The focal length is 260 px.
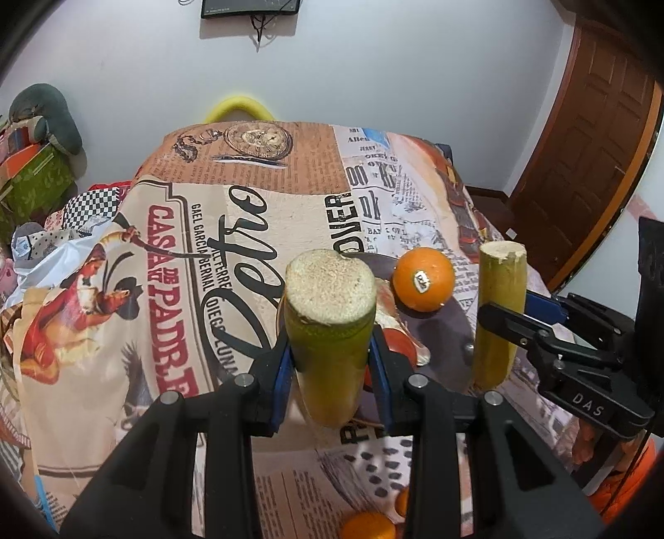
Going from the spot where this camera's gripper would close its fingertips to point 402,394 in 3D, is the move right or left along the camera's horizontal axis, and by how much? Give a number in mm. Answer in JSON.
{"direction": "right", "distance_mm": 22}

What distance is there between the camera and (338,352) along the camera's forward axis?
8.3 cm

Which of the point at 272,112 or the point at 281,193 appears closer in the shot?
the point at 281,193

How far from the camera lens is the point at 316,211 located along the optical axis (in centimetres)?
35.6

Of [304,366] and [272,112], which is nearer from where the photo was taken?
[304,366]

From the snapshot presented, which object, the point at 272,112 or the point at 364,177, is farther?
the point at 272,112

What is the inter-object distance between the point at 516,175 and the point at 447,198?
1.954m

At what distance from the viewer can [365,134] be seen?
48.3 centimetres

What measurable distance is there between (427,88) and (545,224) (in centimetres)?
135.5

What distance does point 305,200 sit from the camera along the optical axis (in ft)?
1.202

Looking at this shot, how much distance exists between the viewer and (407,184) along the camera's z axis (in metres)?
0.411

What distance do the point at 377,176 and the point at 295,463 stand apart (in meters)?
0.413

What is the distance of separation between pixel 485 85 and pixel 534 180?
2.961 feet

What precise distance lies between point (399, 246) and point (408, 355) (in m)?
0.191

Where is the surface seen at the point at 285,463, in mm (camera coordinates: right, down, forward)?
(-36, 146, 146)

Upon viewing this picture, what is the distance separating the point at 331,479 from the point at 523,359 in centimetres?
25.7

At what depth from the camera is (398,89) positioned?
1.048 m

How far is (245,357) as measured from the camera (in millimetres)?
197

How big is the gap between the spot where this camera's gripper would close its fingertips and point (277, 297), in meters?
0.134

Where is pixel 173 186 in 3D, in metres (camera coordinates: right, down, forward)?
(-0.234, -0.119, 0.307)

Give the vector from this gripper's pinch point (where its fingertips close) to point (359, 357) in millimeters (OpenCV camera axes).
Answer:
(10, -1, -39)

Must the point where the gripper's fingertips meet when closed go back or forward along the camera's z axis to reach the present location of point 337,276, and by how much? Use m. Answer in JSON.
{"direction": "back", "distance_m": 0.045}

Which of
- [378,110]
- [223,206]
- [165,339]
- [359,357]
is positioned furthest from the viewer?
[378,110]

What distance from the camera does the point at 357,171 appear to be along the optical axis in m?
0.413

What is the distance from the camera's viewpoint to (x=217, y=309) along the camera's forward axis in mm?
221

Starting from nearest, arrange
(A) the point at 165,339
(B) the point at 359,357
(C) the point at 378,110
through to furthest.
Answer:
(B) the point at 359,357
(A) the point at 165,339
(C) the point at 378,110

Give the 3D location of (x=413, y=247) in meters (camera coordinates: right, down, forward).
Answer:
(0.112, -0.028, 0.344)
